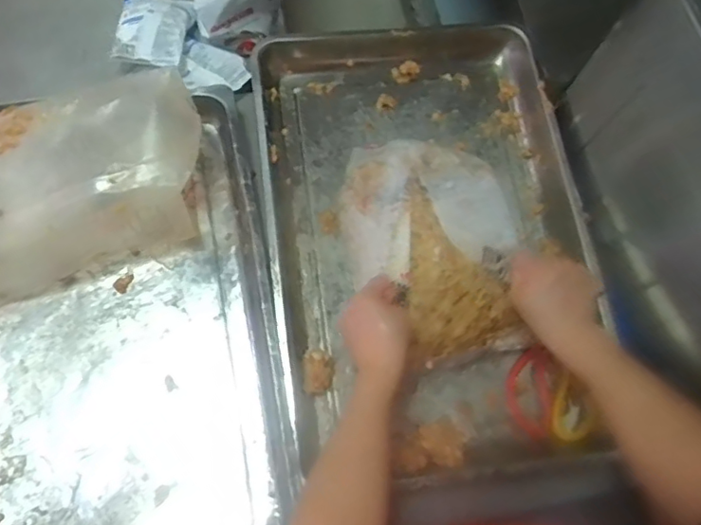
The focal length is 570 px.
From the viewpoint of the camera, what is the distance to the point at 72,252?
0.634m

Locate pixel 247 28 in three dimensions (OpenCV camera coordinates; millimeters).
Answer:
(-147, -331, 799)

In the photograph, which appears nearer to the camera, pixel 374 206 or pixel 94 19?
pixel 374 206

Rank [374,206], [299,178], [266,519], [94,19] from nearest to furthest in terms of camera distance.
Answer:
[266,519] → [374,206] → [299,178] → [94,19]

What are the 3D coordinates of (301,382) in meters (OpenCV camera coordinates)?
(-0.056, 0.136, 0.642)

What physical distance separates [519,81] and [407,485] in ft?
1.784

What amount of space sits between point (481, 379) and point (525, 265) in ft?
0.528

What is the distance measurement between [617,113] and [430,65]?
0.264 m

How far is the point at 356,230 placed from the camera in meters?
0.694

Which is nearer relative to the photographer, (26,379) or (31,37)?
(26,379)

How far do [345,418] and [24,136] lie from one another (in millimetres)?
483

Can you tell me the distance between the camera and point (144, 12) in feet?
2.605

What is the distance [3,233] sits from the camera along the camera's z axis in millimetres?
618

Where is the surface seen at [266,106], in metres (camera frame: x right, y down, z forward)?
(-0.109, -0.202, 0.730)

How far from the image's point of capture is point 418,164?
0.702m

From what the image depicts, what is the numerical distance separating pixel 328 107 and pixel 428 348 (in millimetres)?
362

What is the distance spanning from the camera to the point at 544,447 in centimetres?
65.1

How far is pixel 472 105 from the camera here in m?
0.801

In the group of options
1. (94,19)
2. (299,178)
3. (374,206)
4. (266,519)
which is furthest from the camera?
(94,19)

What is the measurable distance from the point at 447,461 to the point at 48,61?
775 millimetres

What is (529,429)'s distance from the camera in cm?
65.8

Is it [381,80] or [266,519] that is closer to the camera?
[266,519]

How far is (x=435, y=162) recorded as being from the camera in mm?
715
